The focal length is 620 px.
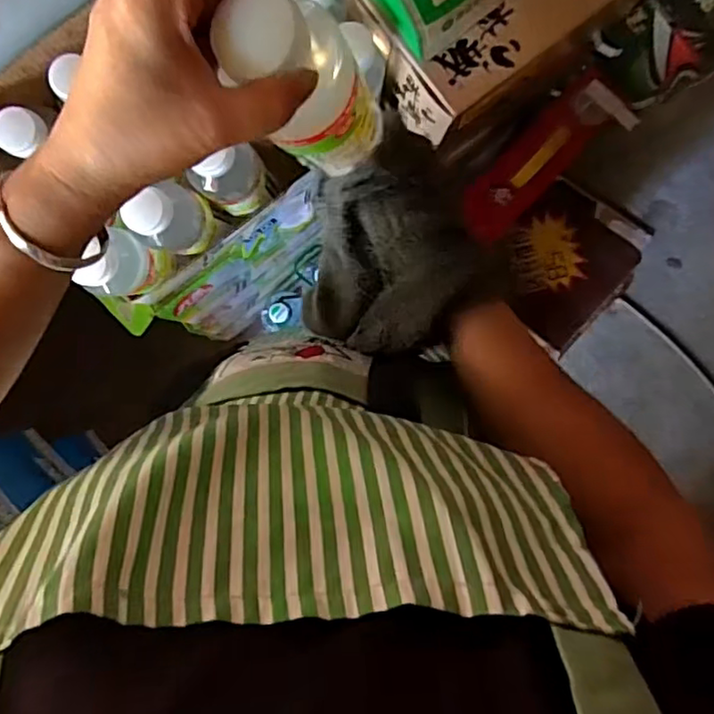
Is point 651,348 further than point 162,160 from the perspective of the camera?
Yes

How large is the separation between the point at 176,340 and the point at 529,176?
28.49 inches

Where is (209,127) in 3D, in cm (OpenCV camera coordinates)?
(-6.1, -9.5, 24.7)

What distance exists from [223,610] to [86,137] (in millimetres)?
190

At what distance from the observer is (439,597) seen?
0.692 ft

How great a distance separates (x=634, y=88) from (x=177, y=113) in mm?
743

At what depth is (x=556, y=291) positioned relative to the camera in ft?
3.568

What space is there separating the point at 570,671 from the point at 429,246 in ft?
0.880

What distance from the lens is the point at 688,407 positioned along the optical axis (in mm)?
1378

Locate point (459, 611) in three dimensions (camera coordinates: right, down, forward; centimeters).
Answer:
(3.2, 8.1, 20.8)

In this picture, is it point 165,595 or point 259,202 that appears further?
point 259,202

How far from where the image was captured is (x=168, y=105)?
0.788 feet

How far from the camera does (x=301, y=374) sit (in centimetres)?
40.2

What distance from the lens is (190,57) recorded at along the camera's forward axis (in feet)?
0.788

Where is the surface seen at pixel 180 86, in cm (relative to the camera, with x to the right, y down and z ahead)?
(-7.1, -10.9, 23.8)

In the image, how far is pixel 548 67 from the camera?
31.56 inches

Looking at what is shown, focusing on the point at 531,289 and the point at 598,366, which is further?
the point at 598,366

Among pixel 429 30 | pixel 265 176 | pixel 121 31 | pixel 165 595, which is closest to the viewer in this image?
pixel 165 595

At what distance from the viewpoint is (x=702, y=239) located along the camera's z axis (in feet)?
4.357

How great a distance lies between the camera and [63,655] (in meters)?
0.182

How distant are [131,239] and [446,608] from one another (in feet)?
1.485

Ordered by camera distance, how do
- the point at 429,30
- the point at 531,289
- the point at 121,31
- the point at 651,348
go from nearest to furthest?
the point at 121,31 → the point at 429,30 → the point at 531,289 → the point at 651,348

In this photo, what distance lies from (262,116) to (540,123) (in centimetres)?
66.8
